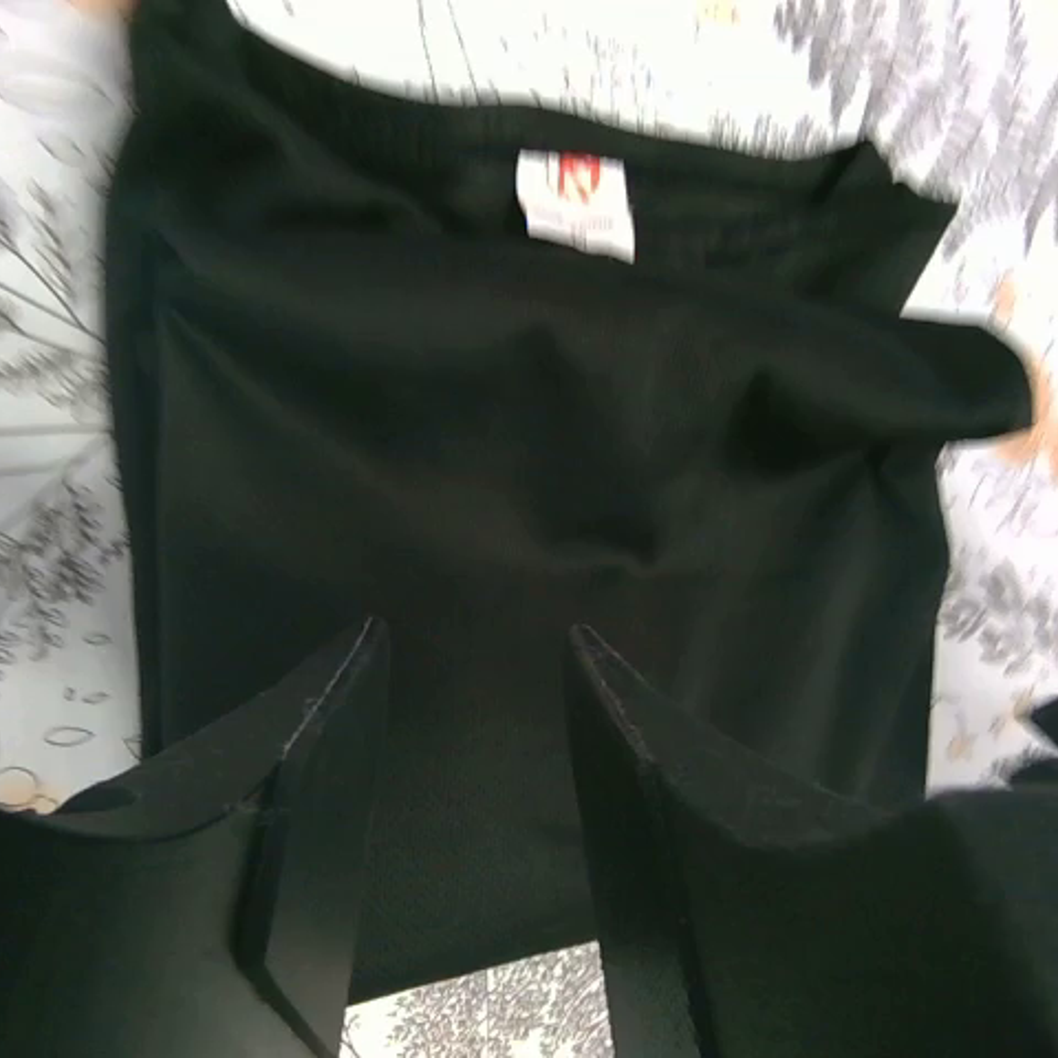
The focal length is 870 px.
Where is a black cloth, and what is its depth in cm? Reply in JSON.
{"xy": [457, 428], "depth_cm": 17.7}
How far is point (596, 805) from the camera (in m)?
0.109
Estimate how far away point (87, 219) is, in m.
0.169
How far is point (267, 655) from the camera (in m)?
0.175
